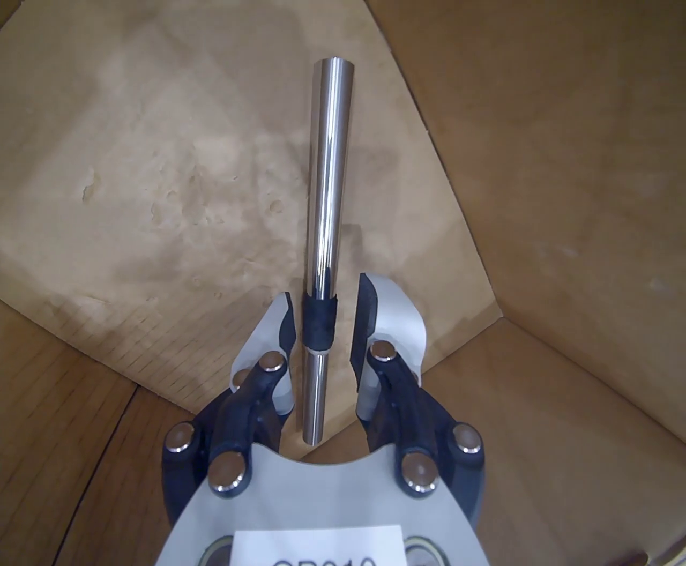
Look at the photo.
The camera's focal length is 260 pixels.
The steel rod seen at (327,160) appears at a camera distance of 13.8 centimeters.
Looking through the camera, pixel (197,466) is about 6.9 centimeters away.
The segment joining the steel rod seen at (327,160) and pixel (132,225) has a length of 11.6 centimeters.
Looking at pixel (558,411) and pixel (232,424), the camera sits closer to pixel (232,424).
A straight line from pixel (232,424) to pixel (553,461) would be 20.7 centimeters long.
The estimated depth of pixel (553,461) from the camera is 15.8 centimeters.
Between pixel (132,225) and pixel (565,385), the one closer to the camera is pixel (132,225).
